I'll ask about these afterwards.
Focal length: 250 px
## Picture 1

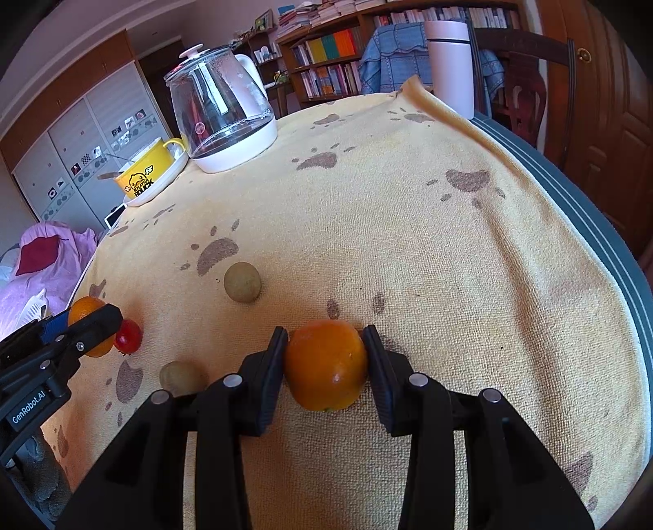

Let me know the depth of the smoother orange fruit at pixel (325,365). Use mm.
94mm
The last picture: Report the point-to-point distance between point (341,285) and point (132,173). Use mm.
455mm
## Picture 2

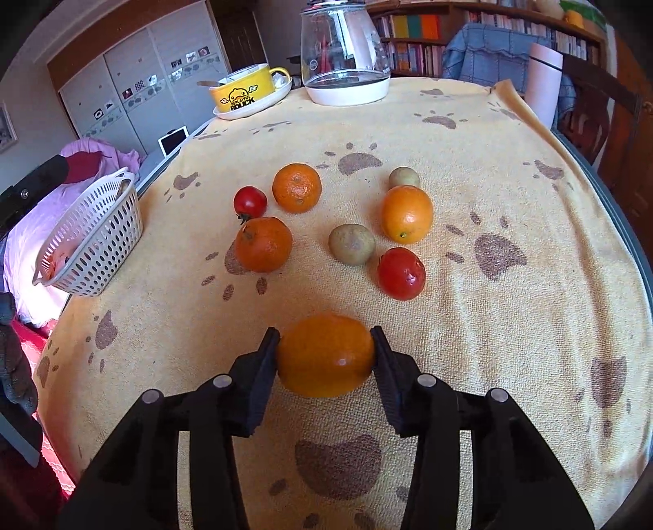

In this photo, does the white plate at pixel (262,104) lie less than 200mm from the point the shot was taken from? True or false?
False
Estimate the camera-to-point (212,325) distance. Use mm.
157mm
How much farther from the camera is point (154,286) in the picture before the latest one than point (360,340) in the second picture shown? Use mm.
108mm
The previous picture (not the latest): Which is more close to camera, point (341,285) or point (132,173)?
Point (341,285)
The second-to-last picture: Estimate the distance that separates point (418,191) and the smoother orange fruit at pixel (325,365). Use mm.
161mm
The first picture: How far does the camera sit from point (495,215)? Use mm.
151mm
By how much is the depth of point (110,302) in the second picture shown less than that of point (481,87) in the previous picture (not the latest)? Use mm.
395mm
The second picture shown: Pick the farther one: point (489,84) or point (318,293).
Point (489,84)
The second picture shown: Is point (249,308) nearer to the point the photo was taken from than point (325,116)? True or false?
True
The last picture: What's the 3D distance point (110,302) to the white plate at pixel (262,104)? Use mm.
414mm
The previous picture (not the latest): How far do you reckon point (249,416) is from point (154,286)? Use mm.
208mm
